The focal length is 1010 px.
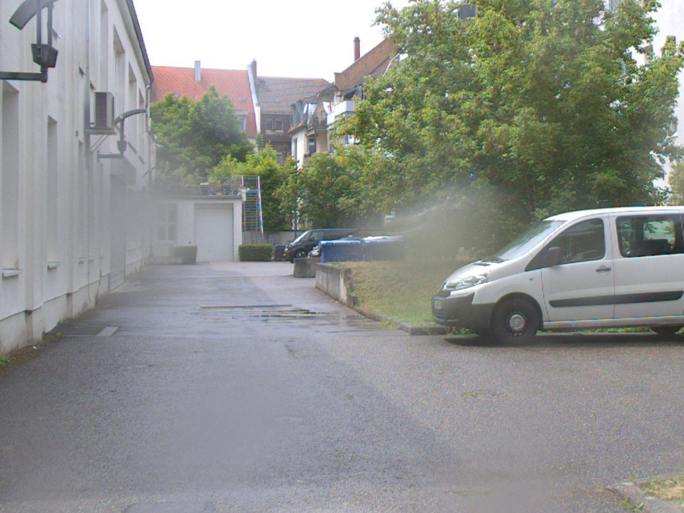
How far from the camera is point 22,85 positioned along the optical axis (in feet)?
45.1

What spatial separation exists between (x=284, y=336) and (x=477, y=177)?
8.79 metres

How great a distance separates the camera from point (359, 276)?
77.8ft

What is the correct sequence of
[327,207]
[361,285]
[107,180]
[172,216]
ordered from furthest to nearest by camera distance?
[327,207]
[172,216]
[107,180]
[361,285]

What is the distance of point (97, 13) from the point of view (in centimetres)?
2410

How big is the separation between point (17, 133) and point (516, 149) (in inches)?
450

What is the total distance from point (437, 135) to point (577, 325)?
27.6ft

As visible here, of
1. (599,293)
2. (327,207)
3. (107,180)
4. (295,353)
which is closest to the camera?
(295,353)

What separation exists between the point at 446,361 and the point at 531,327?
2.82 m

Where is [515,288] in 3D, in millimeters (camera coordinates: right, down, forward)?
(2470, 432, 14284)

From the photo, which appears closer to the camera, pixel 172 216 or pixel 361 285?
pixel 361 285

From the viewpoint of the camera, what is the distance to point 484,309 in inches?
559

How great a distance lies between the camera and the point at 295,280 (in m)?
32.5

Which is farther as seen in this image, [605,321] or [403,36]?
[403,36]

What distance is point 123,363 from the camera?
12.1 meters

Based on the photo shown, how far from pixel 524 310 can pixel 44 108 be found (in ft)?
25.2

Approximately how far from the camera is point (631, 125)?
21903 millimetres

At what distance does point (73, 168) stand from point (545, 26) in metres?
10.4

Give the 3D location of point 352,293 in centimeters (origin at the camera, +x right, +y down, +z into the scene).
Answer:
(25, 78, 2272)

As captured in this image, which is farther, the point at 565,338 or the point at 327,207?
the point at 327,207

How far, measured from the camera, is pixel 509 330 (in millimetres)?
14292

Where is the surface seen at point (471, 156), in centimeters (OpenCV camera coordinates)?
(286, -210, 2216)

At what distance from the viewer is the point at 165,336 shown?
50.3 feet
